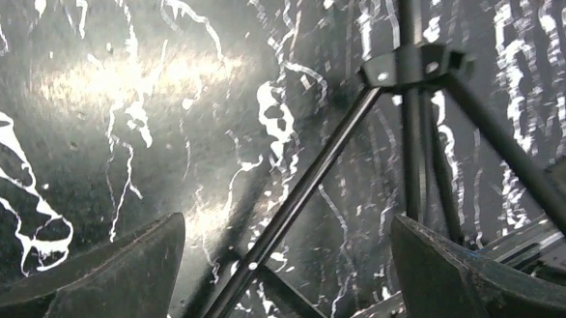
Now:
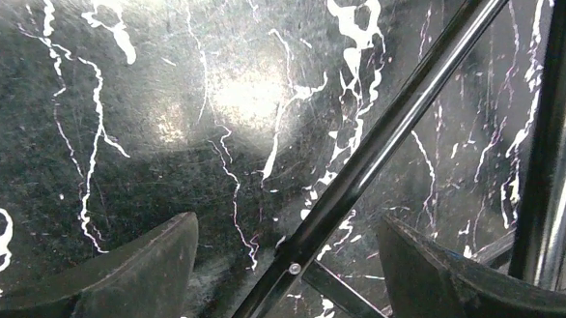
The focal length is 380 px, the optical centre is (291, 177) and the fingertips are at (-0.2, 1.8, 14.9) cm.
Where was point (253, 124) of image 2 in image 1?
[216, 184]
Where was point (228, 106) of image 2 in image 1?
[201, 172]
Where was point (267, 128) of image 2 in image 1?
[224, 186]
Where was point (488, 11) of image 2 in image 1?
[357, 117]
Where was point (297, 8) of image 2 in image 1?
[241, 119]
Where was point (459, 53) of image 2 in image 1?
[344, 138]
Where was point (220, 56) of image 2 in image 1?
[197, 144]
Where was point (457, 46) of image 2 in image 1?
[342, 135]
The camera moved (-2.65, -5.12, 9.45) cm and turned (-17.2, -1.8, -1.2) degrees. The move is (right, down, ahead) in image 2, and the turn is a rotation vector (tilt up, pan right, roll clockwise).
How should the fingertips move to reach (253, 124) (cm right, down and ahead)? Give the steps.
In image 1: (216, 184)
Lens distortion: small
Corrected for the turn = (216, 184) rotated by (17.2, 1.8, 1.2) degrees = (227, 66)
Disparity in y = 66 − 124 = -58 px
Pixels from centre = 66 − 177 = -111 px
Depth = (focal length × move down − pixels from centre × move ahead) / disparity = (380 × (-5.12) − (-111) × 9.45) / (-58) = (-1945.6 − (-1048.95)) / (-58) = -896.65 / (-58) = 15.5 cm
Right of the camera = (x − centre x) × depth / focal length = (253 − 291) × 15.5 / 380 = -1.6 cm
Down from the camera = (y − centre y) × depth / focal length = (124 − 177) × 15.5 / 380 = -2.2 cm
Offset = (right, down, depth) − fingertips = (-1.6, -2.2, 15.5) − (-0.2, 1.8, 14.9) = (-1.4, -4.0, 0.6) cm
Would the fingertips close on that exact spot? no
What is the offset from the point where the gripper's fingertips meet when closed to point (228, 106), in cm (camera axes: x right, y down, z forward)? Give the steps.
In image 1: (201, 172)
Lens distortion: small
Corrected for the turn = (201, 172) rotated by (17.2, 1.8, 1.2) degrees = (211, 52)
Disparity in y = 52 − 106 = -54 px
Pixels from centre = 52 − 177 = -125 px
Depth = (focal length × move down − pixels from centre × move ahead) / disparity = (380 × (-5.12) − (-125) × 9.45) / (-54) = (-1945.6 − (-1181.25)) / (-54) = -764.35 / (-54) = 14.2 cm
Right of the camera = (x − centre x) × depth / focal length = (228 − 291) × 14.2 / 380 = -2.4 cm
Down from the camera = (y − centre y) × depth / focal length = (106 − 177) × 14.2 / 380 = -2.7 cm
Offset = (right, down, depth) − fingertips = (-2.4, -2.7, 14.2) − (-0.2, 1.8, 14.9) = (-2.2, -4.5, -0.7) cm
Would the fingertips close on that exact spot? no
